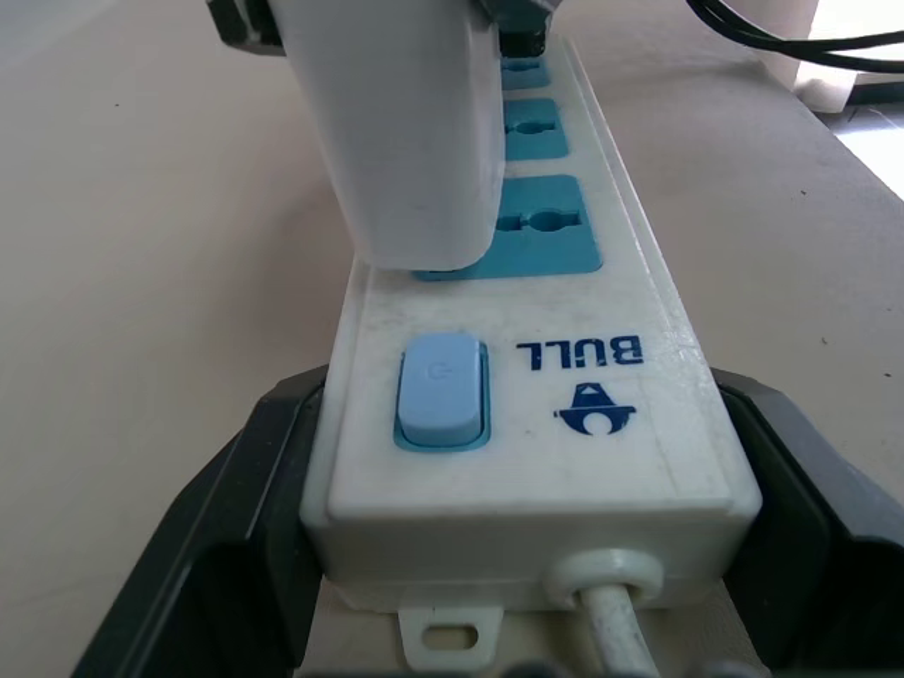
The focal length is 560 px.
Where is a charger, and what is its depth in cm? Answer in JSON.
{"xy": [397, 133], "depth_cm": 6.5}
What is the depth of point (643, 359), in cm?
7.7
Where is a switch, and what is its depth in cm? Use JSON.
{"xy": [439, 389], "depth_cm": 7.2}
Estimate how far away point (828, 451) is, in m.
0.066
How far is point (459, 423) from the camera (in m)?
0.069
